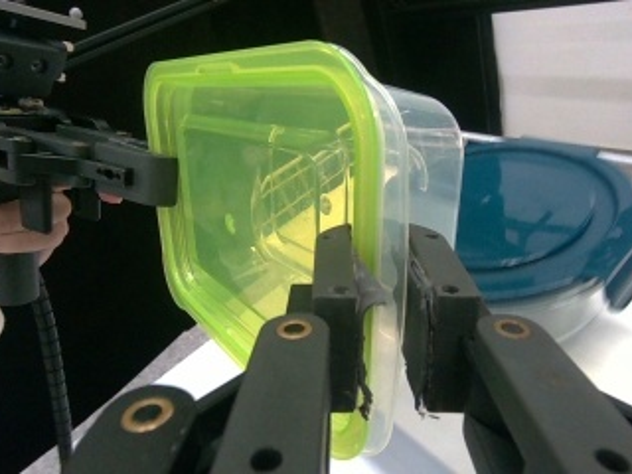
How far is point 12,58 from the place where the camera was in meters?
0.220

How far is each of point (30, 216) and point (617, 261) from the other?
0.933 ft

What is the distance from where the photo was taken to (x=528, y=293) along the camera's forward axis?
0.610 ft

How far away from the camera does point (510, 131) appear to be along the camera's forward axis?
5.941 feet

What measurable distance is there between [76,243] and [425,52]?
3.959 ft

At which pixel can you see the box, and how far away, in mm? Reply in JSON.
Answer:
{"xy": [259, 188], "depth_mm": 190}

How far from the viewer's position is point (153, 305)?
1316 millimetres

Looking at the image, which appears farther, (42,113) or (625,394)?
(42,113)

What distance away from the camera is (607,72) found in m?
1.407

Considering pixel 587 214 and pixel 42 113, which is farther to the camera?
pixel 42 113

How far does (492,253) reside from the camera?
0.211 metres

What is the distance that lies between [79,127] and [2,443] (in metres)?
1.298

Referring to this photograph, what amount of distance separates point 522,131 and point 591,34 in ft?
1.514

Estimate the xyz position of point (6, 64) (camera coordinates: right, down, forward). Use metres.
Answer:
(-0.153, -0.086, 0.221)

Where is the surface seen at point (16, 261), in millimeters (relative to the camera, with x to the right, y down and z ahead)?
(-175, 15, 262)

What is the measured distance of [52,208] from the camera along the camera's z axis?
0.759ft

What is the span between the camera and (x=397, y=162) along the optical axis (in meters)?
0.088

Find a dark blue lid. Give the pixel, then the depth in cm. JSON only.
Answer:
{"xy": [536, 228], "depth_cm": 21.3}

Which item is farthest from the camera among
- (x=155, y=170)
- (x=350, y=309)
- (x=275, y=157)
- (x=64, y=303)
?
(x=64, y=303)
